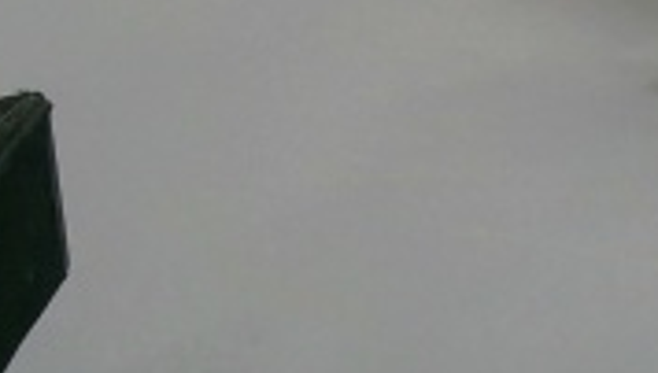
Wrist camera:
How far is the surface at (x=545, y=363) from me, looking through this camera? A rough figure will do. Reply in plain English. The surface at (x=545, y=363) has a depth from the camera of 8 in.
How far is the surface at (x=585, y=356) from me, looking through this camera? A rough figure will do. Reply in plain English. The surface at (x=585, y=356) has a depth from the camera of 8 in.
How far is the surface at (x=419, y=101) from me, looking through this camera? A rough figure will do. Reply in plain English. The surface at (x=419, y=101) has a depth from the camera of 11 in.
